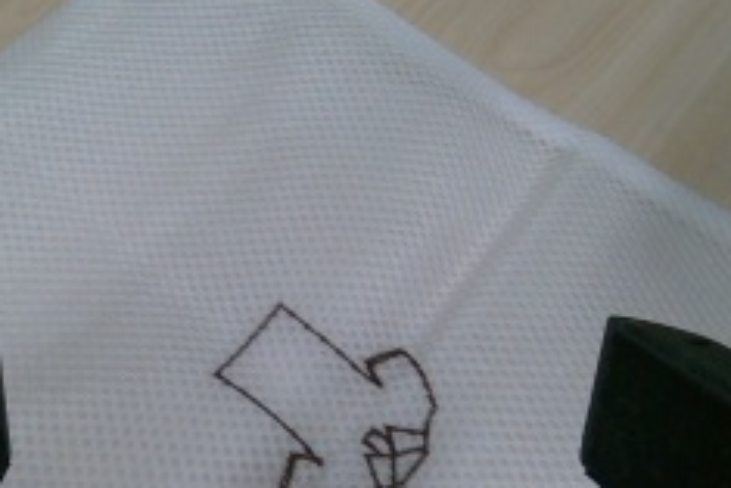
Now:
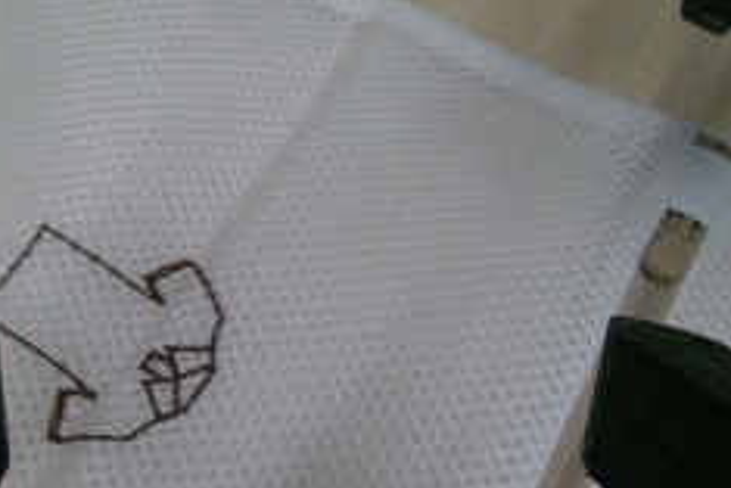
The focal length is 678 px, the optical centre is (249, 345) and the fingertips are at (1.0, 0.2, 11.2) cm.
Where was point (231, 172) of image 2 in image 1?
[440, 274]
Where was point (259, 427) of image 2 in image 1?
out of view
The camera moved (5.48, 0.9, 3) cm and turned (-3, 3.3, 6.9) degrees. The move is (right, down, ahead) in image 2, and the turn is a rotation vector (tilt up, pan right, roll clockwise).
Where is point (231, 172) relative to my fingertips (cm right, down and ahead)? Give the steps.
Same point in image 1: (440, 274)
Lens distortion: small
With the camera's turn undone = (440, 274) rotated by (3, -3.3, -6.9) degrees = (388, 219)
Shift in x = 388 − 231 = 157 px
Pixels from centre = 388 − 249 = 139 px
Depth = (focal length × move right − pixels from centre × move ahead) / shift = (678 × 5.48 − 139 × 3) / 157 = (3715.44 − 417) / 157 = 3298.44 / 157 = 21.0 cm
Right of the camera = (x − centre x) × depth / focal length = (231 − 249) × 21.0 / 678 = -0.6 cm
Down from the camera = (y − centre y) × depth / focal length = (172 − 345) × 21.0 / 678 = -5.4 cm
From the fingertips = (right, down, depth) − fingertips = (-0.6, -5.4, 21.0) − (1.0, 0.2, 11.2) = (-1.6, -5.6, 9.8) cm
Would closing now pinch that exact spot? no
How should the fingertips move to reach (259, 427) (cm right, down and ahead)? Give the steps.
Same point in image 1: out of view, so can't triangulate
Depth ≈ 17.6 cm
Right of the camera = (x − centre x) × depth / focal length = (259 − 249) × 17.6 / 678 = 0.3 cm
Down from the camera = (y − centre y) × depth / focal length = (427 − 345) × 17.6 / 678 = 2.1 cm
From the fingertips = (right, down, depth) − fingertips = (0.3, 2.1, 17.6) − (1.0, 0.2, 11.2) = (-0.7, 1.9, 6.4) cm
Would closing now pinch that exact spot? no
